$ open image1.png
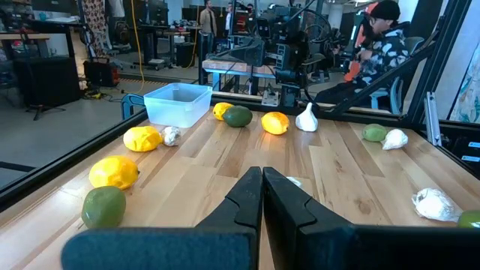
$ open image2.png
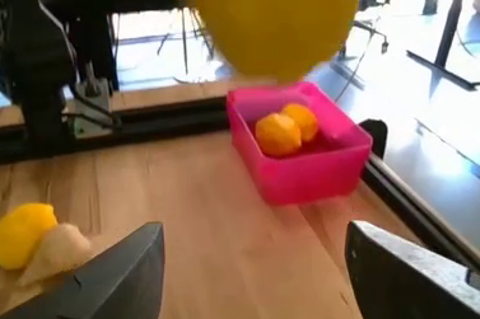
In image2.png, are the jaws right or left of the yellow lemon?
Right.
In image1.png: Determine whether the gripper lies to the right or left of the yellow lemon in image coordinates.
Right.
